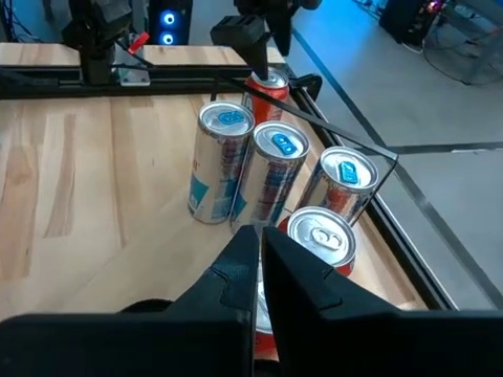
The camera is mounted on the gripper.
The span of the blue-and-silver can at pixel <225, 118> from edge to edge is 4.8 cm.
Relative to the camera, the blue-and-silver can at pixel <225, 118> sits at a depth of 31.7 cm.
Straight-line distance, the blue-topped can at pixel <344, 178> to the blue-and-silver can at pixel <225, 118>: 11.9 cm.
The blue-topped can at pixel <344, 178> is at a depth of 28.7 cm.
